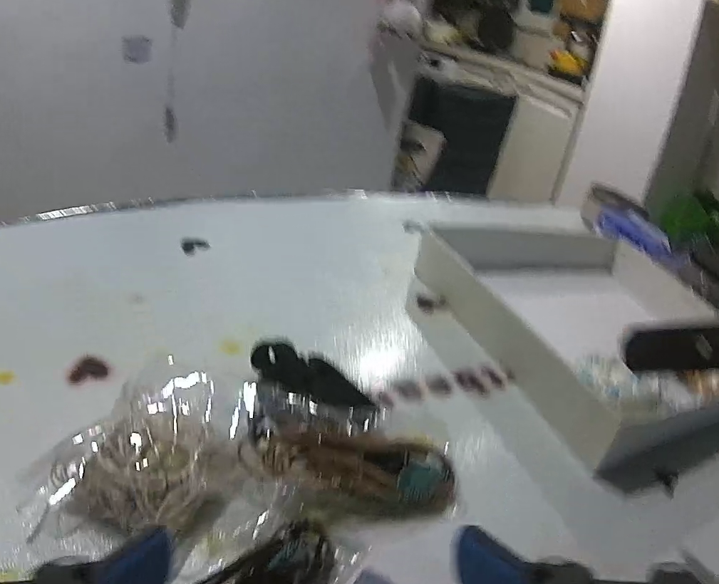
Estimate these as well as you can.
- The spot at (534,196) and the spot at (352,24): which is further from the camera?
= spot at (534,196)
- How much further from the lens than the spot at (529,556) is the spot at (120,97)? Report lengths in cm. Number only.
= 75.0
- Is the spot at (302,59) less than 50 centimeters from the camera?
= no
- Order the spot at (246,169) and the spot at (25,575) by distance to the camera: which is closest?
= spot at (25,575)
